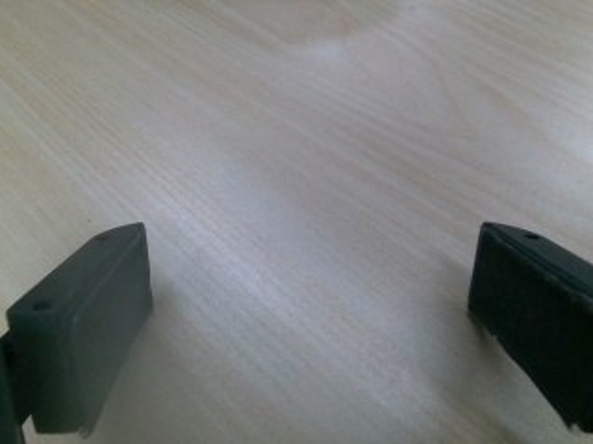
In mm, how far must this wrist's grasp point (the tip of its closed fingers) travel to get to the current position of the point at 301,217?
8

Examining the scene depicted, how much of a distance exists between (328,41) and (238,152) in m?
0.060

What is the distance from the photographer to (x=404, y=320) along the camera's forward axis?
10.2cm

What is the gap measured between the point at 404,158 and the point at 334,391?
7.1cm

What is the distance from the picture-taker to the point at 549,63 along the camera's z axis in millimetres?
147

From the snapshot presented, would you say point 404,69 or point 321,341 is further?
point 404,69

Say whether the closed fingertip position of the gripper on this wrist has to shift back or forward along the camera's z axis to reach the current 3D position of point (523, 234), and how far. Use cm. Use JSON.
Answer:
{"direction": "back", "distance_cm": 3.0}

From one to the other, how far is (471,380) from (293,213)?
0.198 ft

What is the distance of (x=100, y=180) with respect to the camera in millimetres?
118

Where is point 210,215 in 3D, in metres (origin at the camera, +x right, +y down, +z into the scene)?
(-0.025, -0.002, 0.114)

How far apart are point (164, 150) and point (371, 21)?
0.312ft

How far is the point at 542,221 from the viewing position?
11.7 cm

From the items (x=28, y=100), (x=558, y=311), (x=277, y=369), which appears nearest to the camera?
(x=558, y=311)

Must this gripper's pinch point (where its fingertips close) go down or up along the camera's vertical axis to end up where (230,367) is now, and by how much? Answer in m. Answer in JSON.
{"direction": "down", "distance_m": 0.028}

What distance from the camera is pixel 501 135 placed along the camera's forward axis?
0.131 metres

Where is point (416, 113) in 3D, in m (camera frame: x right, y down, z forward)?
(0.039, -0.036, 0.134)

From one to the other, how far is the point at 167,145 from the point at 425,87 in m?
0.089

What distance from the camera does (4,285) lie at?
10.1cm

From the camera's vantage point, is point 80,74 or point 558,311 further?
point 80,74

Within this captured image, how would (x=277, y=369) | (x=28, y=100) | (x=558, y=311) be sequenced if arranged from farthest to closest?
1. (x=28, y=100)
2. (x=277, y=369)
3. (x=558, y=311)

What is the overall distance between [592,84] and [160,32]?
6.11 inches

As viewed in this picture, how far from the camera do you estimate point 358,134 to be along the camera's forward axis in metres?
0.129

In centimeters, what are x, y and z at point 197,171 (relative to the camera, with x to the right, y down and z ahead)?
(-3.0, -1.5, 12.1)

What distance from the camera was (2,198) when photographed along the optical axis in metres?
0.114

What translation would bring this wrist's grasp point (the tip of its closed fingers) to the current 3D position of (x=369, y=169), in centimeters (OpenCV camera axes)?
(1.9, -2.2, 1.0)

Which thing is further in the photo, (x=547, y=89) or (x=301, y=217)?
(x=547, y=89)

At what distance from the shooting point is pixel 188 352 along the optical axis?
96 millimetres
